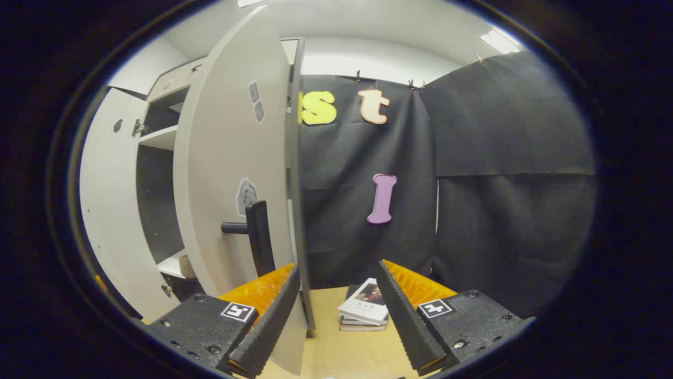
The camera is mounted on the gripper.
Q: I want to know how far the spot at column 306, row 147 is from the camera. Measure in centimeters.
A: approx. 89.2cm
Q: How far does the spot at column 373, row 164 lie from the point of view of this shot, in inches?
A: approx. 37.6in
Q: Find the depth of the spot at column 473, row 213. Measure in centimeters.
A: approx. 72.7cm
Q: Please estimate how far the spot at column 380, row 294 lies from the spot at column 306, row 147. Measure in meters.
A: approx. 0.867m
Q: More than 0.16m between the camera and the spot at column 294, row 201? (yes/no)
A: yes
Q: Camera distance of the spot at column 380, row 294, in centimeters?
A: approx. 57.4cm
